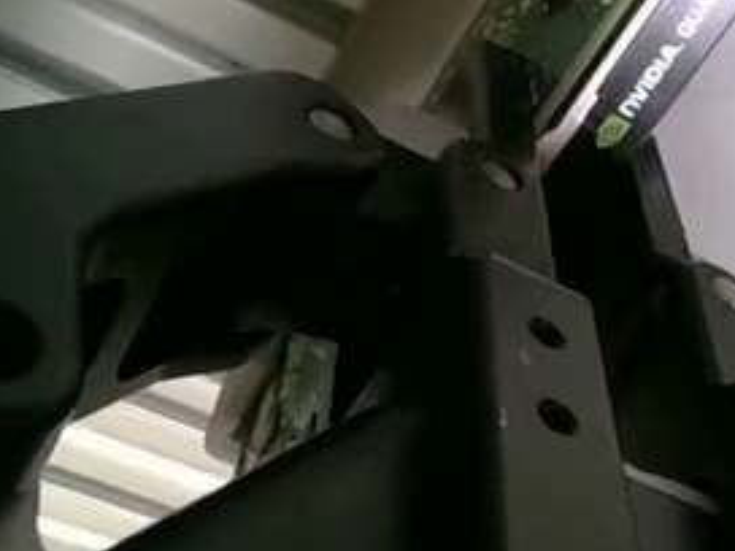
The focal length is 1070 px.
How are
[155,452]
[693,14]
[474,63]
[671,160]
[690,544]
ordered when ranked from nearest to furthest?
[690,544], [693,14], [474,63], [671,160], [155,452]

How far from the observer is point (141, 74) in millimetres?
224

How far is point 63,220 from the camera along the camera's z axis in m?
0.082

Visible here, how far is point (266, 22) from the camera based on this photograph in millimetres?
214

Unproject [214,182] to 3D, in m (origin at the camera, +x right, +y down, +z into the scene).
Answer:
(-0.013, -0.008, 0.096)

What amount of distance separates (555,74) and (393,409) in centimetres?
6.3

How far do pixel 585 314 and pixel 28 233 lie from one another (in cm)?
4.8

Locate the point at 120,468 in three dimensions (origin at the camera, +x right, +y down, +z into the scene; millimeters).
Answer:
(-65, 50, 301)

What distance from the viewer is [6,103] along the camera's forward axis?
232 mm

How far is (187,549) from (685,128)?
170 millimetres

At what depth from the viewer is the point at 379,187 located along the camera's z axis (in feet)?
0.374

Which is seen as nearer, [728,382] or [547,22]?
[728,382]

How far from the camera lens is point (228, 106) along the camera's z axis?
10.6 centimetres

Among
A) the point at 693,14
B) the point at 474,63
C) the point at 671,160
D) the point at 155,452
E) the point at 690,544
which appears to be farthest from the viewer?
the point at 155,452

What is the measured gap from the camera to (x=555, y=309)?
0.309ft

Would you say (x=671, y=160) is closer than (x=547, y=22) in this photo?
No

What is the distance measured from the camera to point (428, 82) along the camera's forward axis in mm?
210

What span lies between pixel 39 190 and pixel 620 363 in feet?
0.217

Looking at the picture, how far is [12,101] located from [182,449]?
0.107 m

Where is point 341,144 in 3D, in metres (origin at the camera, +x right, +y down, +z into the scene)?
(-0.002, -0.014, 0.111)

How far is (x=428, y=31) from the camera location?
20.5 cm

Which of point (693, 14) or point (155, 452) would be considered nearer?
point (693, 14)
